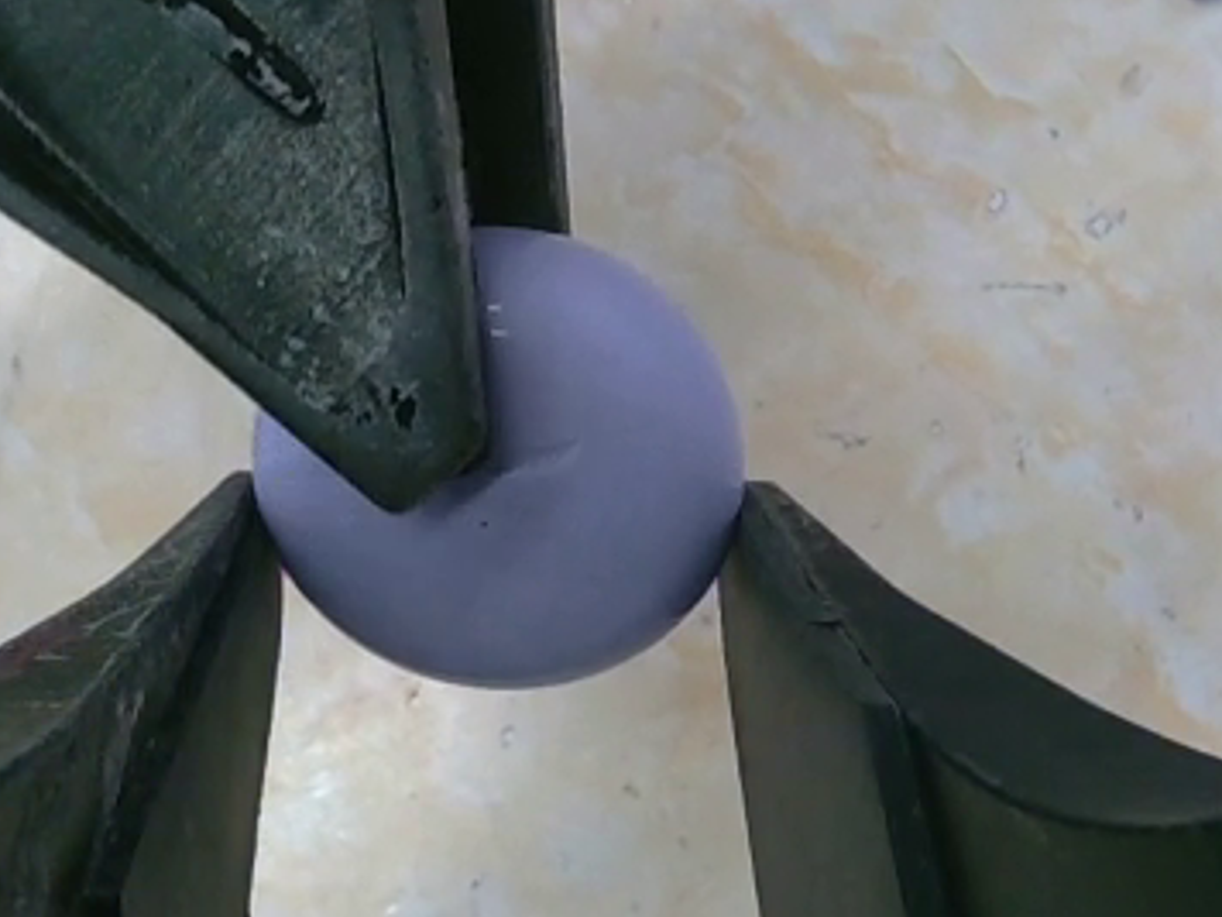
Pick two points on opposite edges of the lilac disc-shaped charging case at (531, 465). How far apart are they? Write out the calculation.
True span ≈ 4.5 cm
Edges: (342, 628), (691, 328)
Span in the image = √((691 − 342)² + (628 − 328)²) = 460 px
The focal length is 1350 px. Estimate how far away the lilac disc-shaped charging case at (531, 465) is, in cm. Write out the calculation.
Depth = focal length × true span ÷ span in the image = 1350 × 4.5 ÷ 460 = 13.2 cm
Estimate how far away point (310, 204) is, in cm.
11.3
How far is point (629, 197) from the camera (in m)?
0.323
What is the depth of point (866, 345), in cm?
30.9
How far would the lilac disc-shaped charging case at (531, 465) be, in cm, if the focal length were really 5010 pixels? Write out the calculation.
Depth = focal length × true span ÷ span in the image = 5010 × 4.5 ÷ 460 = 49.0 cm
